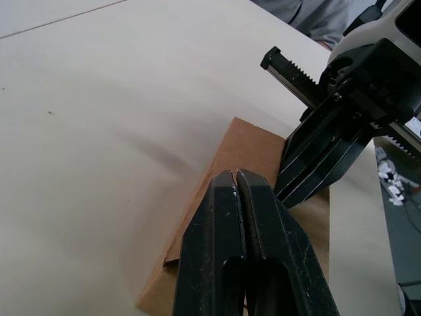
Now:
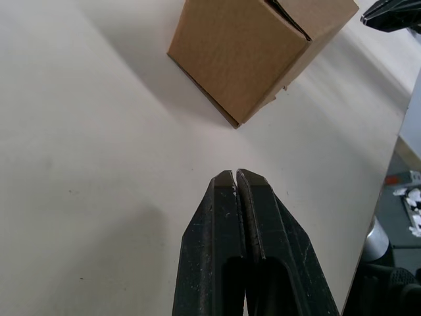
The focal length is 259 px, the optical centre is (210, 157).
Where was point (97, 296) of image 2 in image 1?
out of view
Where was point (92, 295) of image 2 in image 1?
out of view
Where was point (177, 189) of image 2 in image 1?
out of view
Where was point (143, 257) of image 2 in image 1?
out of view
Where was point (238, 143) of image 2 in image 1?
out of view
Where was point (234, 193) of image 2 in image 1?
on the gripper
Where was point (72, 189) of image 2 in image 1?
out of view
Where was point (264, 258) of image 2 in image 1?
on the gripper
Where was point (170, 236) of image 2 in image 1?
out of view
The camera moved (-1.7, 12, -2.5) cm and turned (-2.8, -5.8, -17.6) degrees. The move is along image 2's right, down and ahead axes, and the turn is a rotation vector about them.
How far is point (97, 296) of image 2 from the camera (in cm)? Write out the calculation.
In image 1: out of view, so can't triangulate
Estimated depth ≈ 8.7 cm
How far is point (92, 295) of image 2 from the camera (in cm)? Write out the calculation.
In image 1: out of view, so can't triangulate
Estimated depth ≈ 8.7 cm
